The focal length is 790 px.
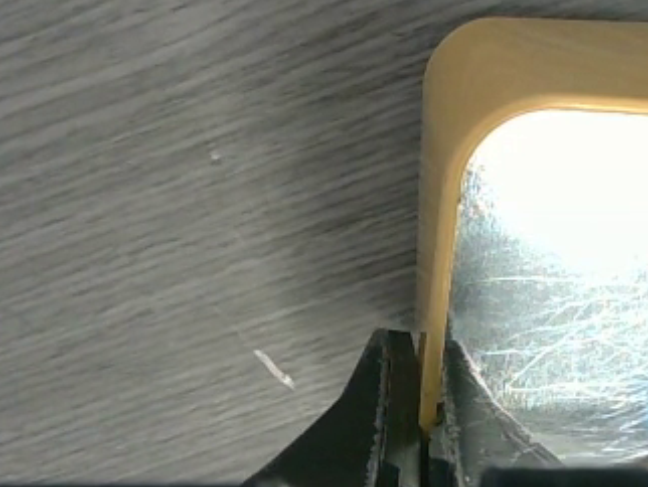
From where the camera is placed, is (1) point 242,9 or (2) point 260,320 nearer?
(1) point 242,9

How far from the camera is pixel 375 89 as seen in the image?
0.142 m

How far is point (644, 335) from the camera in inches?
6.05

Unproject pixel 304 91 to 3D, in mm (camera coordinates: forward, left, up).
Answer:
(143, 3, 27)

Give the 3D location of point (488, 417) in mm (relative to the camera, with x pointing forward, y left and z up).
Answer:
(98, -21, -22)

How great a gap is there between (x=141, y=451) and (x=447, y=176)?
0.108 metres

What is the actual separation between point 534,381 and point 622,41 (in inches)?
2.87

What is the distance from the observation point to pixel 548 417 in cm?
16.4

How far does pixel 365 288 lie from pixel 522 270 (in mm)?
31

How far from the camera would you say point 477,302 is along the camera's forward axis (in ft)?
0.506

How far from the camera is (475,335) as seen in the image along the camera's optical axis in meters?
0.157

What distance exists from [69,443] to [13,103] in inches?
2.85

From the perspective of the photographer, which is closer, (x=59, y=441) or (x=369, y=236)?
(x=369, y=236)

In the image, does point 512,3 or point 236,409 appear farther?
point 236,409

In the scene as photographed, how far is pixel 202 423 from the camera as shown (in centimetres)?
17.2

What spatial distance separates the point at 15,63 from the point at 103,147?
20 millimetres

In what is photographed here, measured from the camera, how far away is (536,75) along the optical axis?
0.104 metres

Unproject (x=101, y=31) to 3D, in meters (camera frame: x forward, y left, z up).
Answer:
(0.142, 0.037, 0.036)

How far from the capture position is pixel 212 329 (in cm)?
16.3

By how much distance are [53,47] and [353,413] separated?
0.281 feet

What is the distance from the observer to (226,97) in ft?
0.475
